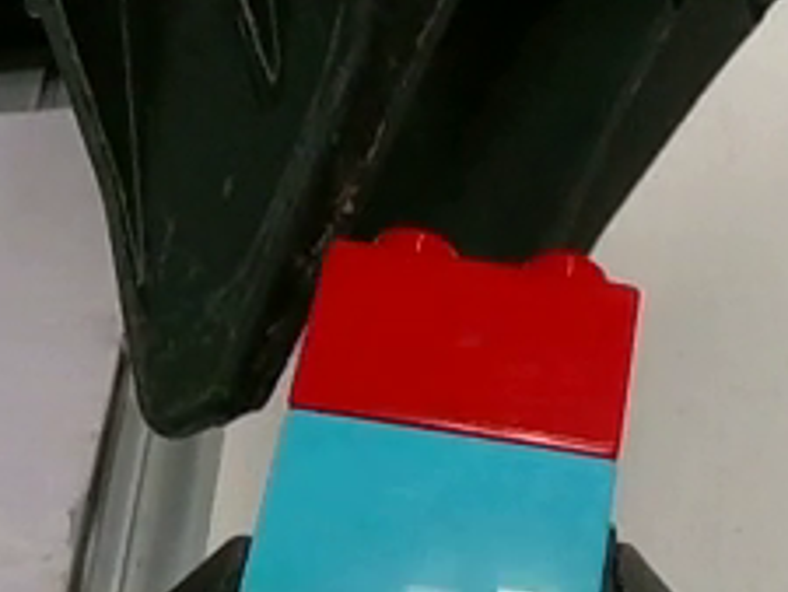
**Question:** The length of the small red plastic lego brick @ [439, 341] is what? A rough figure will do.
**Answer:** Approximately 3 centimetres

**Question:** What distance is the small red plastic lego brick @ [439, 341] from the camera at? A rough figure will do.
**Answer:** Approximately 13 centimetres

